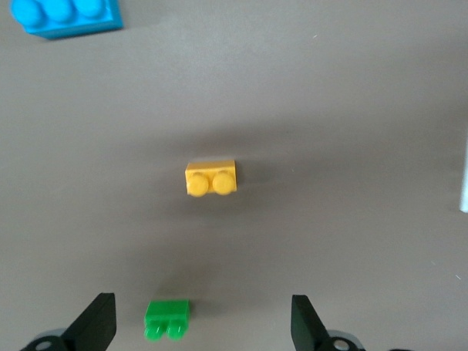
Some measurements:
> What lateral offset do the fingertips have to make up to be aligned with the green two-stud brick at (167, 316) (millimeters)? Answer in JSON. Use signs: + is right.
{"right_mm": -74}
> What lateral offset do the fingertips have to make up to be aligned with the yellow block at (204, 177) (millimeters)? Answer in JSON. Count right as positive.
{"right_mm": -13}
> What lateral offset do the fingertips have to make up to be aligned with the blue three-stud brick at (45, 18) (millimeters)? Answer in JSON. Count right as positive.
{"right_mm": -175}
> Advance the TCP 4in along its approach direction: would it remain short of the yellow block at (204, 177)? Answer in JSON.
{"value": true}
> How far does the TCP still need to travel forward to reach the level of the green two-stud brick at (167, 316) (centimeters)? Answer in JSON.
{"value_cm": 27.1}
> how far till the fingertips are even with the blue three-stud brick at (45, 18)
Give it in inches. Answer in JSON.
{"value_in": 6.4}
